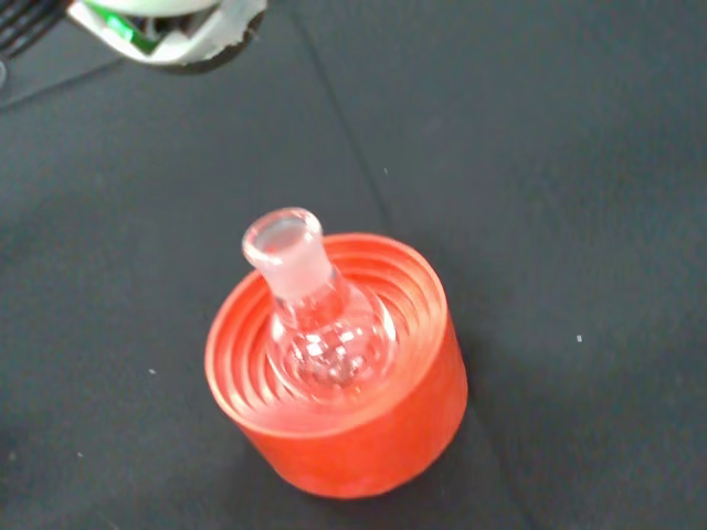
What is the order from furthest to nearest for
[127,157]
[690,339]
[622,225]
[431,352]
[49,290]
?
[127,157] → [49,290] → [622,225] → [690,339] → [431,352]

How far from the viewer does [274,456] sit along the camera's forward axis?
248 millimetres

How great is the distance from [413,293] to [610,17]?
250 mm

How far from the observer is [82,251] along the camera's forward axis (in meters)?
0.395

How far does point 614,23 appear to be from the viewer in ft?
1.315

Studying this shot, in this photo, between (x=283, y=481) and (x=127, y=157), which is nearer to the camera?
(x=283, y=481)

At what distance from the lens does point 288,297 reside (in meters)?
0.234

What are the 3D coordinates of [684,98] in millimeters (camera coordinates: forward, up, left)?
(349, 86, -168)

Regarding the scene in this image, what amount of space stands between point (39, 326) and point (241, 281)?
11.4 cm

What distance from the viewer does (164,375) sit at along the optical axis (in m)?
0.323

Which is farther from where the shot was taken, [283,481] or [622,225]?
[622,225]

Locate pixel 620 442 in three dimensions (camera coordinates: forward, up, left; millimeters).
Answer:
(251, -65, -97)

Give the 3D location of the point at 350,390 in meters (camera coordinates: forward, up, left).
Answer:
(0.245, -0.045, 0.002)

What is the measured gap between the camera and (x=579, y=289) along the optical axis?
0.295 meters

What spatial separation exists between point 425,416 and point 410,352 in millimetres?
23

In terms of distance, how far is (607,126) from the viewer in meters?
0.351

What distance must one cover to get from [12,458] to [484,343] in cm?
22.3

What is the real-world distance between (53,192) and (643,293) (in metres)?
0.354

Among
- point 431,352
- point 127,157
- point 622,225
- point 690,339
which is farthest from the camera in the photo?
point 127,157

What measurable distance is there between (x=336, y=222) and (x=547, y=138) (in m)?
0.120

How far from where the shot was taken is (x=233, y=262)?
1.178 feet

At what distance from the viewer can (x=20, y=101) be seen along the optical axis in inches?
20.54

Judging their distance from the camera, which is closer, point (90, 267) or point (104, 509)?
point (104, 509)
